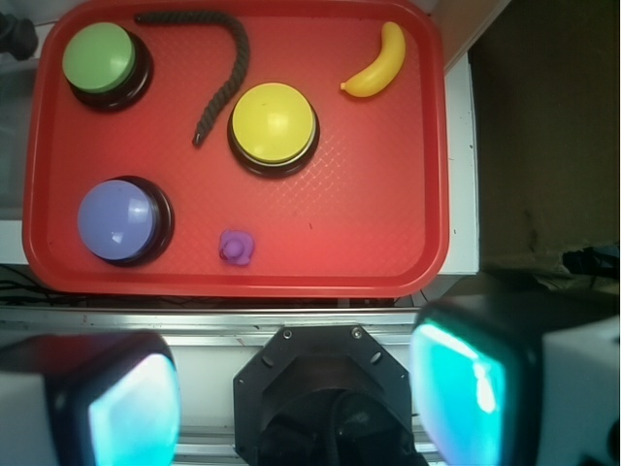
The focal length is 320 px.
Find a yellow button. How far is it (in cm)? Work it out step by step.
Position in the image: (274, 123)
Endpoints: (242, 96), (305, 149)
Apparent size = √((305 - 242)² + (149 - 96)²) = 82 px
Physical size ≈ 7.3 cm
Depth = focal length · physical size / apparent size = 320 · 7.3 / 82 = 28.5 cm
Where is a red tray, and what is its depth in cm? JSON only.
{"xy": [433, 146], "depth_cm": 32.1}
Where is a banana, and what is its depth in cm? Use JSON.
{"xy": [378, 65], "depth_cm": 31.3}
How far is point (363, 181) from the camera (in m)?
0.323
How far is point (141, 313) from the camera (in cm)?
30.1
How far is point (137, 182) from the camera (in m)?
0.293
